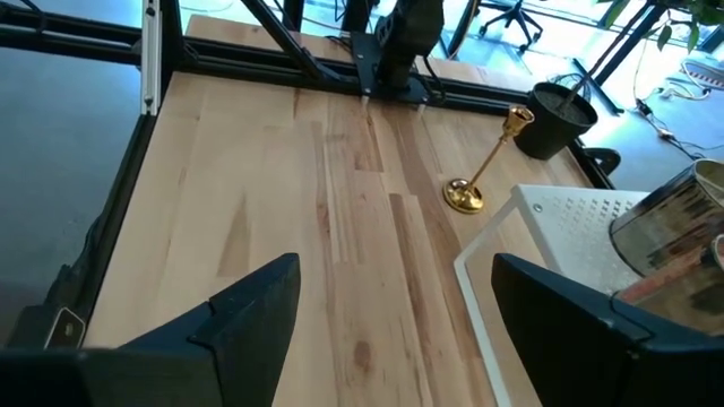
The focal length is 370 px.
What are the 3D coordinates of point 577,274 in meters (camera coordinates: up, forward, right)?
(-0.060, 0.308, 0.176)

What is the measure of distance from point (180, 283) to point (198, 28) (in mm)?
491

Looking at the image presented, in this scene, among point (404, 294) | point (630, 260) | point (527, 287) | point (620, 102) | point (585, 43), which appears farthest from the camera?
point (585, 43)

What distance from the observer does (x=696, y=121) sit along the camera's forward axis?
3100mm

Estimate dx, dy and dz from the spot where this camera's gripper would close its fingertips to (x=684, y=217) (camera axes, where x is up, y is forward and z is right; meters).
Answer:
(0.007, 0.185, 0.245)

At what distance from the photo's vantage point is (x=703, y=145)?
2841mm

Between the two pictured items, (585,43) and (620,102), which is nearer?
(620,102)

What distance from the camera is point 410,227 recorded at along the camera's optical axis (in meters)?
0.50

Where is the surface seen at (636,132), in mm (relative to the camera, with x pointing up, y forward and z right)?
(531, 2735, 2010)

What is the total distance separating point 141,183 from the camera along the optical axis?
43.0 cm

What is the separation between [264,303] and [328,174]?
445mm

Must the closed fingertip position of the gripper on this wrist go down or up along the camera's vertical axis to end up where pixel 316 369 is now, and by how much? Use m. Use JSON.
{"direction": "down", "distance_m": 0.143}

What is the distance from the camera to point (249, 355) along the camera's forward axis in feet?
0.23

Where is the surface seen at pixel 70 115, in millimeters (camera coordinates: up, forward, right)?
(112, 465, -384)

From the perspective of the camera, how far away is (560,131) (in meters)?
0.61

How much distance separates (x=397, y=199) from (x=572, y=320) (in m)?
0.45

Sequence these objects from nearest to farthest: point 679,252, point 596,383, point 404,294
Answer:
point 596,383 < point 679,252 < point 404,294

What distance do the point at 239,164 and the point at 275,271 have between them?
1.407ft

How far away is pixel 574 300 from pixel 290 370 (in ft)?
1.08

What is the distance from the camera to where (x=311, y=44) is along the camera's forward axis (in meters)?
0.72

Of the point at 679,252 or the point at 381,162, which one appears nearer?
the point at 679,252

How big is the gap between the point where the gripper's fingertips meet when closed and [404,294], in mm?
335

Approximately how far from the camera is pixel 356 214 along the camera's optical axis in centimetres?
48.7

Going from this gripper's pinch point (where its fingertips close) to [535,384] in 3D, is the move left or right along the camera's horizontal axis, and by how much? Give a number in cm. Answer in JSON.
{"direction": "right", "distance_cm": 2.9}

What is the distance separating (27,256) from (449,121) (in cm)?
61.4

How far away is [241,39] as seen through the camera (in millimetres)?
656

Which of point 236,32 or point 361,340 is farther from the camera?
point 236,32
